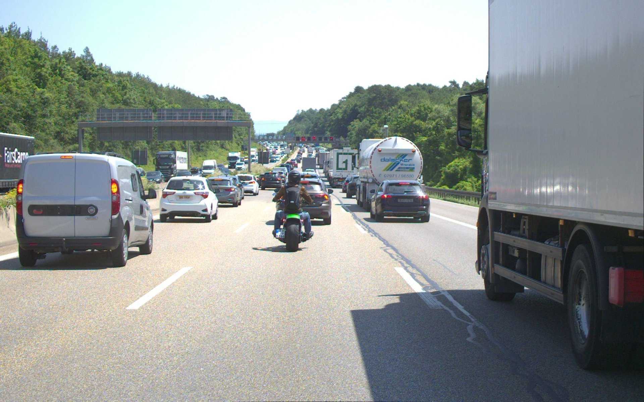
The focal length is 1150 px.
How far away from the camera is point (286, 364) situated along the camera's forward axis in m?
9.39

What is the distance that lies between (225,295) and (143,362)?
5.14 m

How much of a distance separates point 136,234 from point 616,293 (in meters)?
12.2

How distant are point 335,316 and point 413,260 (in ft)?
26.9

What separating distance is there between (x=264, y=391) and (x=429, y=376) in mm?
1389

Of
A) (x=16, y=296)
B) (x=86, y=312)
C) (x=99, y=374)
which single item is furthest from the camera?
(x=16, y=296)

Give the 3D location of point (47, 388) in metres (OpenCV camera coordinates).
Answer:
(-1.96, 1.37, 8.25)

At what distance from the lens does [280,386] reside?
8.33 metres

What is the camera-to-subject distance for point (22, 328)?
37.3ft

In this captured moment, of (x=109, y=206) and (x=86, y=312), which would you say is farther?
(x=109, y=206)

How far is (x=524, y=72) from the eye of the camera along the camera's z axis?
11779 millimetres

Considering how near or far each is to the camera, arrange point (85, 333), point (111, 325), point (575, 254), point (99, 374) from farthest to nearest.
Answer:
point (111, 325) > point (85, 333) > point (575, 254) > point (99, 374)

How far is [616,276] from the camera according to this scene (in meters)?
8.29

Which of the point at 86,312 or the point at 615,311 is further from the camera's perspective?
the point at 86,312

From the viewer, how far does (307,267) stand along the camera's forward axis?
1900 cm

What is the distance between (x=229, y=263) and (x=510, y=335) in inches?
358

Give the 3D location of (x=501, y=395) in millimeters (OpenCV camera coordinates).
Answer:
(1275, 1385, 8059)

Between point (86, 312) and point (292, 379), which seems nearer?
point (292, 379)

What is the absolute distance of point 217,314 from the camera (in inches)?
494

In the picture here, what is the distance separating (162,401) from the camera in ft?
25.4

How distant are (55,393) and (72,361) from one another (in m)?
1.46

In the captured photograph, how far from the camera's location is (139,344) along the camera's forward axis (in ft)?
34.3

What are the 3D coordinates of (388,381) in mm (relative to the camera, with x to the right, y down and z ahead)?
(521, 1380, 8647)
